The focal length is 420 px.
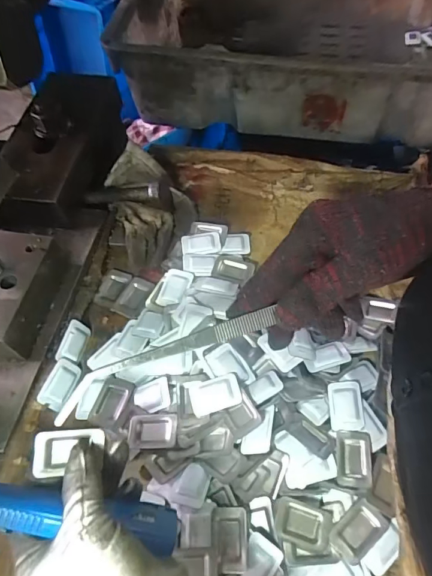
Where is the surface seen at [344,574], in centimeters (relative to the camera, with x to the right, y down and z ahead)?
(9.0, 19.9, 28.3)

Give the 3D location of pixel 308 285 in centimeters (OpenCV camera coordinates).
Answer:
(6.3, -0.2, 27.6)

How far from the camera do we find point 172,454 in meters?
0.33

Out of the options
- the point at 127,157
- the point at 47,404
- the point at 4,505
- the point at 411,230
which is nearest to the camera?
the point at 4,505

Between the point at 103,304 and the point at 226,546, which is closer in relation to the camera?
the point at 226,546

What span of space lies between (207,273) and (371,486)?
0.24 m

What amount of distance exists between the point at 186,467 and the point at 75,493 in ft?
0.35

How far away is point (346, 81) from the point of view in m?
0.54

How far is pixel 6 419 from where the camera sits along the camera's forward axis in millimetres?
341

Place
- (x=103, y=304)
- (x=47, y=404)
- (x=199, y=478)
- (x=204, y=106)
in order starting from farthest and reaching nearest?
(x=204, y=106), (x=103, y=304), (x=47, y=404), (x=199, y=478)

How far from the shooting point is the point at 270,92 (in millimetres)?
578

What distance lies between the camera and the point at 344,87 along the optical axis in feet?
1.79

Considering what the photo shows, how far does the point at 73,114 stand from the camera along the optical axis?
0.46m

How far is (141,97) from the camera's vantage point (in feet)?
2.08

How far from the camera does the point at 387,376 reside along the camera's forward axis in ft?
1.16

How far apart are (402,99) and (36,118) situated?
47.4 centimetres

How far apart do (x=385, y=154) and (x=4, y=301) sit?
74.0 cm

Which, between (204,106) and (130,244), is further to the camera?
(204,106)

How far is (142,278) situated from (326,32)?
0.65 metres

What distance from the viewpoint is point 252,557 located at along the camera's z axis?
291mm

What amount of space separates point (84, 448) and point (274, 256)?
17.2 cm

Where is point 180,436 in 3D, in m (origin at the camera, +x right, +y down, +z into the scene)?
(-0.028, 0.118, 0.332)

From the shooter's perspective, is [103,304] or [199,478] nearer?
[199,478]
